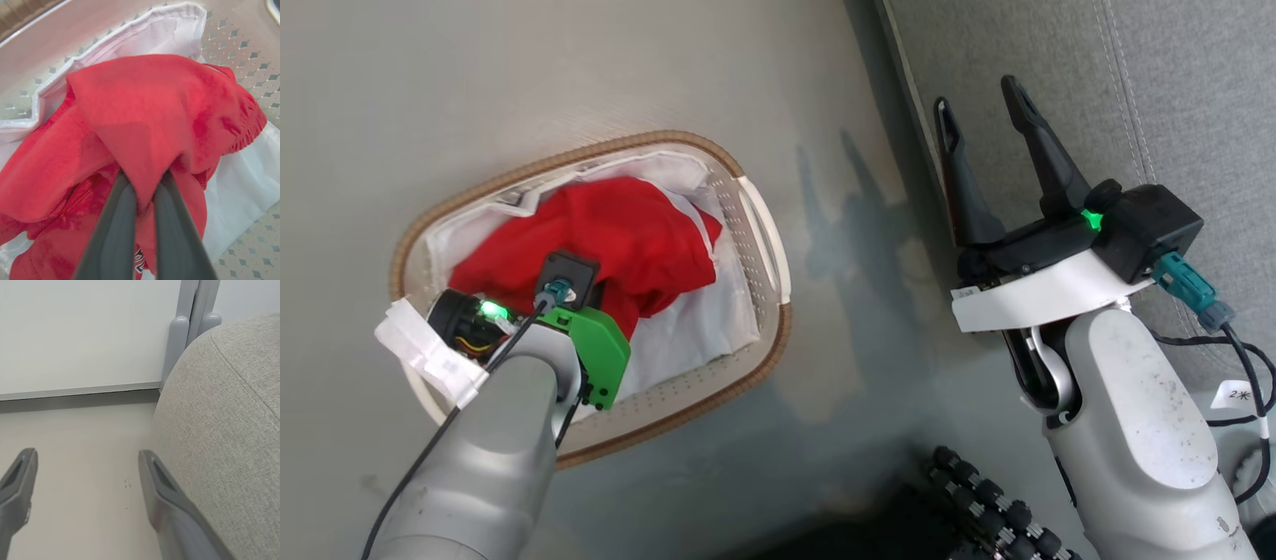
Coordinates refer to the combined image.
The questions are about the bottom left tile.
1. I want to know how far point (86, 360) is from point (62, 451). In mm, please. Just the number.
229
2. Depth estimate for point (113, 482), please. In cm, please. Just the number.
54.7
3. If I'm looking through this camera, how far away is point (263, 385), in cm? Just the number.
23.5
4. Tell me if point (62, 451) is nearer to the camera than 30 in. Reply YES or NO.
YES
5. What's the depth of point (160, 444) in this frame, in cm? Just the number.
36.0
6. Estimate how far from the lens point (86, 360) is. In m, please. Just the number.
0.621
